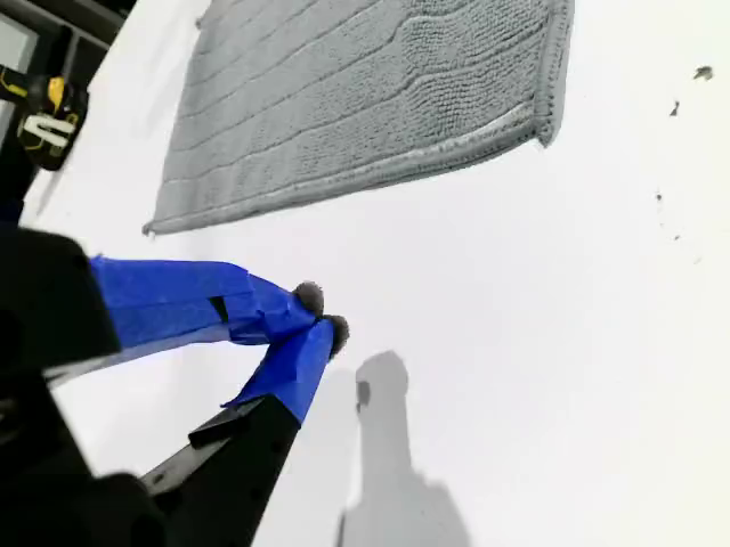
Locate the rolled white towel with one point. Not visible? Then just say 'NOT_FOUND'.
NOT_FOUND
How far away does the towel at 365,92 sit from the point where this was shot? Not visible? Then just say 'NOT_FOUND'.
about 0.193 meters
